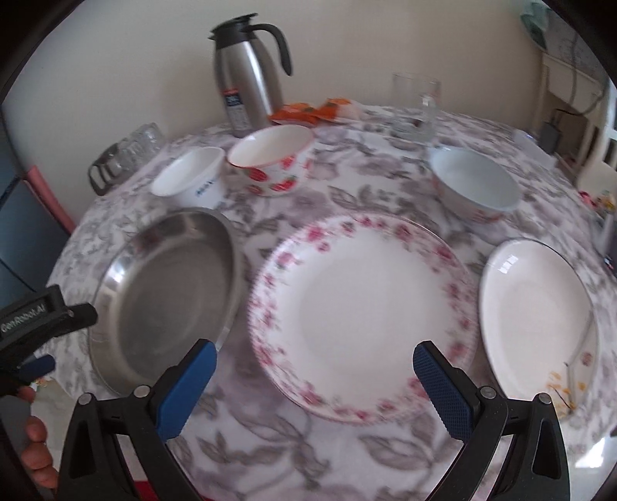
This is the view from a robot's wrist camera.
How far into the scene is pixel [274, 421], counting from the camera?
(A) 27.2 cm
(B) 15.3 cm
B
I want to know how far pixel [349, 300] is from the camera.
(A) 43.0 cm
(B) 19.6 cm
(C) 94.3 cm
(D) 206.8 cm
B
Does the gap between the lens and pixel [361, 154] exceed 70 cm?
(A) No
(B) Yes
A
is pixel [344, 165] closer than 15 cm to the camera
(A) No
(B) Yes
A
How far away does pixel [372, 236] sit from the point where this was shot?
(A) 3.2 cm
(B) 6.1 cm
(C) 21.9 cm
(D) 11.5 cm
C
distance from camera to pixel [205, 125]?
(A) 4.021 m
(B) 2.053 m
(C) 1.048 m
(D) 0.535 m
D
